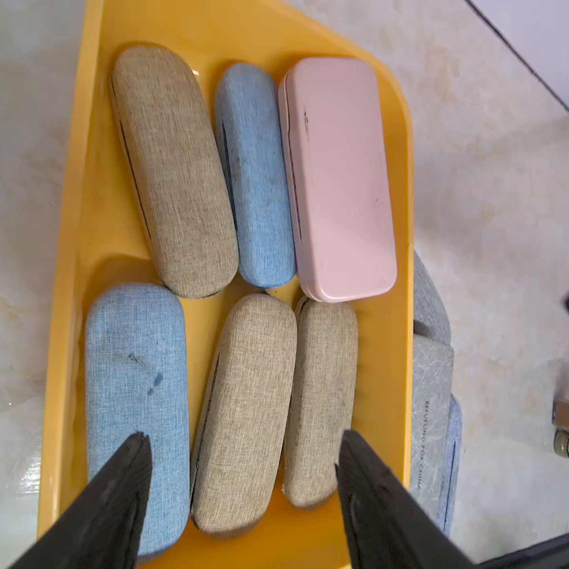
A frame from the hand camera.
The side offset from the fingertips to the yellow tray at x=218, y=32 works out to 1.3 cm left.
In the camera picture, the vertical way to aim at the yellow tray is up.
